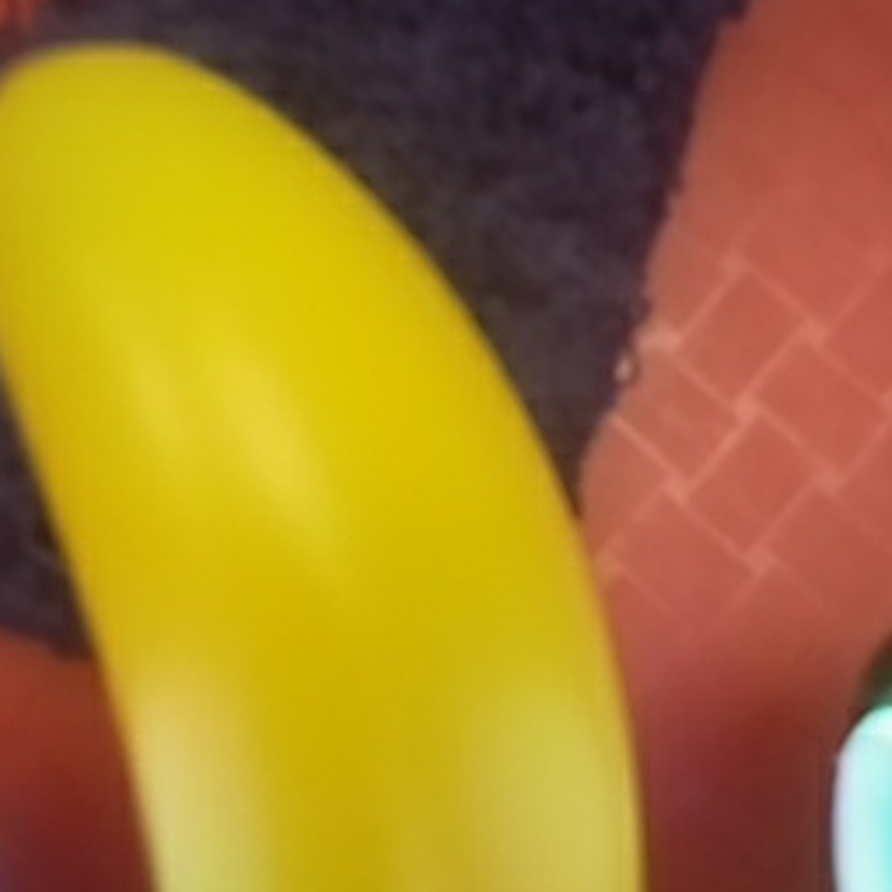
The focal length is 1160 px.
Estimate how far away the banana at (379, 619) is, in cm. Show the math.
Actual size ≈ 2.5 cm
Edges: (102, 672), (590, 579)
Size in pixels = √((590 - 102)² + (672 - 579)²) = 497 px
Depth = focal length × actual size / size in pixels = 1160 × 2.5 / 497 = 5.8 cm
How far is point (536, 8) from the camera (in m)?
0.08
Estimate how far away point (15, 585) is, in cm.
7.9
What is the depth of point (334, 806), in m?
0.05
